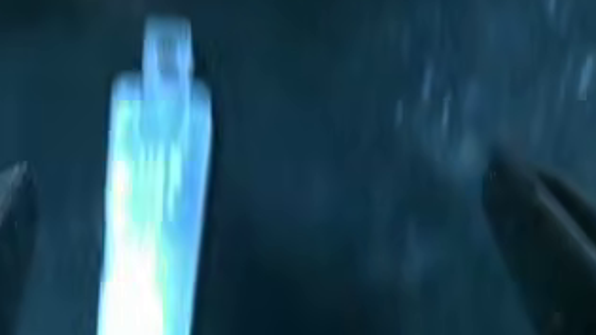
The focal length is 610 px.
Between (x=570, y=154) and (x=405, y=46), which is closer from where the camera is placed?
(x=405, y=46)

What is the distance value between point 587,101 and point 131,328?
202 millimetres

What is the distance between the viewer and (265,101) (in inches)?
9.22

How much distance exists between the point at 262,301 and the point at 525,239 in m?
0.156

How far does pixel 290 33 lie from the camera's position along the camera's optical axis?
9.08 inches

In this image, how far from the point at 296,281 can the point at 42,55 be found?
0.133 metres

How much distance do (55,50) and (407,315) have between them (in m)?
0.179

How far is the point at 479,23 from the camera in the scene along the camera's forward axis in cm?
24.5

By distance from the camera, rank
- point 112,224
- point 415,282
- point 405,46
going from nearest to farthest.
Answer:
point 112,224 < point 405,46 < point 415,282

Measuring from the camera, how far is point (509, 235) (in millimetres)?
118

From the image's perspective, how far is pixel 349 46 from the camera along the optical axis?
0.776 ft

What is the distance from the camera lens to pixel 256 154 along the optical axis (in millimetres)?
238

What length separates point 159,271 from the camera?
0.228 meters

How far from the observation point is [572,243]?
0.099 m

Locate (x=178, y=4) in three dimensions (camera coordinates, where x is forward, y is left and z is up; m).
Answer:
(0.220, 0.043, 0.059)

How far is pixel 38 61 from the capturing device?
21.3 centimetres

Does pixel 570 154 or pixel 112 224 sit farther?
pixel 570 154

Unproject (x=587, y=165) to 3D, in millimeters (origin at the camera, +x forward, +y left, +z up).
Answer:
(269, -117, 0)

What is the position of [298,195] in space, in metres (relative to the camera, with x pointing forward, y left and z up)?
(0.245, 0.001, -0.011)

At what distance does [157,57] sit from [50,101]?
45mm

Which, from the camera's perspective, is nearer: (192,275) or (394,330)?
(192,275)

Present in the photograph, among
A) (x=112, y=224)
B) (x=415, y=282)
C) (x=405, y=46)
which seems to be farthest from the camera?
(x=415, y=282)

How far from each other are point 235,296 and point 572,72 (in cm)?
16.0
